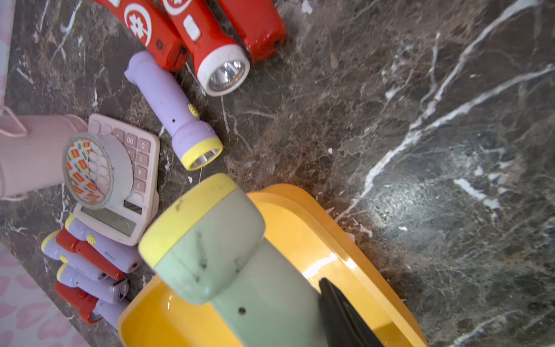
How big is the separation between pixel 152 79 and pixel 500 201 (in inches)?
13.43

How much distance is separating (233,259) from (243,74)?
16.0 cm

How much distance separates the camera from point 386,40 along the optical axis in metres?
0.17

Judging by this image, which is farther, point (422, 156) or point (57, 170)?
point (57, 170)

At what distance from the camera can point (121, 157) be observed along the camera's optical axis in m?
0.24

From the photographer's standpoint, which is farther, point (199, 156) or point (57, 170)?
point (57, 170)

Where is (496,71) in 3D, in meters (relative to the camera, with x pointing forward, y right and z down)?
(0.157, 0.182, -0.077)

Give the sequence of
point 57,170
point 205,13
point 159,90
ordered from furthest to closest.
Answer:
point 57,170
point 159,90
point 205,13

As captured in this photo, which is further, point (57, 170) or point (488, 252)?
point (57, 170)

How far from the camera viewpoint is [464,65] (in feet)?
0.53

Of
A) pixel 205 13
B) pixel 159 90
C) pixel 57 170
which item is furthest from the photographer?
pixel 57 170

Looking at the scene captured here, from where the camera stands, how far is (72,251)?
0.938 feet

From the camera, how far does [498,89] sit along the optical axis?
15.9 centimetres

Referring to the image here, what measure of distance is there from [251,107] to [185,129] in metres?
0.07

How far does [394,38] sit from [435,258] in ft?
0.63

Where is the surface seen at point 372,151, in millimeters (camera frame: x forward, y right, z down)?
(188, 96, -19)

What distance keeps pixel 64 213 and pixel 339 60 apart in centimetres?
48.0

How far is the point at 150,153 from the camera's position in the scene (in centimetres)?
24.0

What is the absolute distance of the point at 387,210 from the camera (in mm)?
191

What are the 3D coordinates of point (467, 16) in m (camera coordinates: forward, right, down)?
(0.158, 0.159, -0.119)

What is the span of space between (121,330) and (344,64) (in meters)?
0.38

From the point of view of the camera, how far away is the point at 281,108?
0.20 meters

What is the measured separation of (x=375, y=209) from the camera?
0.19 m
